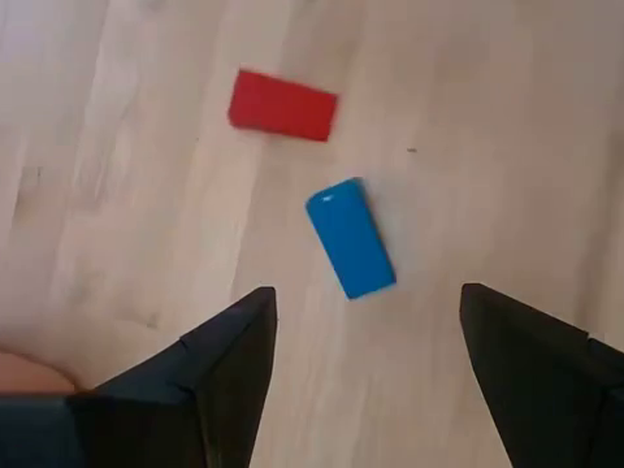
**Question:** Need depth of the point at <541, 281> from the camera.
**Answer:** ~212 millimetres

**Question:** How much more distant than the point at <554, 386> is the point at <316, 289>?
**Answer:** ~182 millimetres

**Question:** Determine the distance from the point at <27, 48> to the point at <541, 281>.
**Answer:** ~391 millimetres

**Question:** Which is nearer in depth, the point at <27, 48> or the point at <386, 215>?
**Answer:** The point at <386, 215>

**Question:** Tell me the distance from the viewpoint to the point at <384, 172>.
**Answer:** ~240 millimetres

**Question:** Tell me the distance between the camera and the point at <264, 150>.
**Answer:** ~263 millimetres

